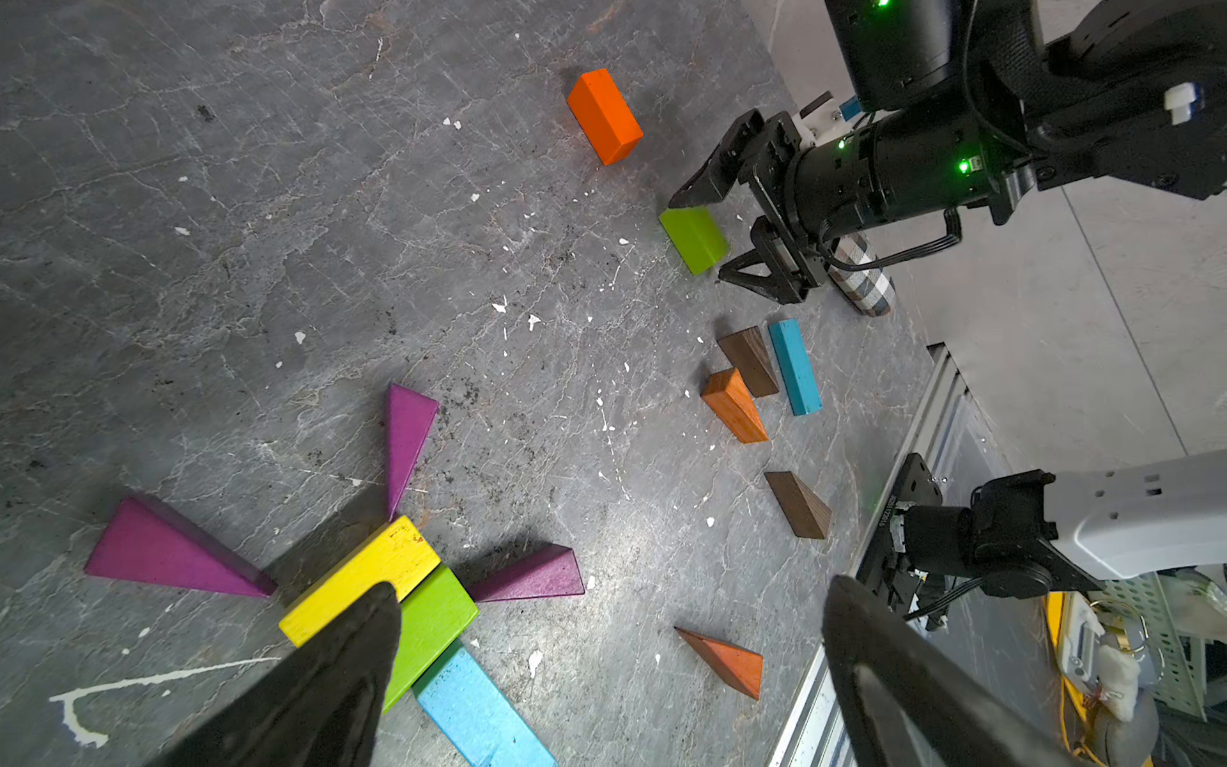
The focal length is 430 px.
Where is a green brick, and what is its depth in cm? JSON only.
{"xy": [696, 235], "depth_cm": 36.7}
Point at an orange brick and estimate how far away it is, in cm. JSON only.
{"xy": [598, 105], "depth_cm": 33.6}
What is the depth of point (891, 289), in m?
0.51
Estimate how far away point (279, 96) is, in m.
0.24
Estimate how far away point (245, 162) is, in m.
0.23
